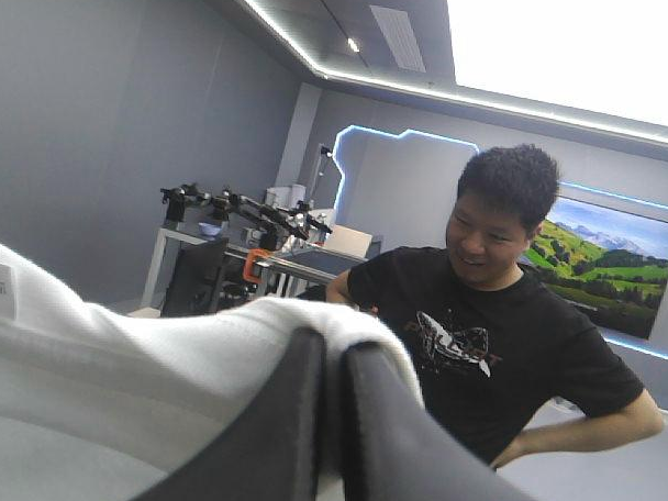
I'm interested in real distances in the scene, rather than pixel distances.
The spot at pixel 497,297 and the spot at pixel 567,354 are 0.166 meters apart.
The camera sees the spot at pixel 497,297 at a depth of 1.134 meters.
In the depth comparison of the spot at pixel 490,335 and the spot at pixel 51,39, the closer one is the spot at pixel 490,335.
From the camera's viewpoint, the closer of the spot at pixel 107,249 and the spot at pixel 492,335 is the spot at pixel 492,335.
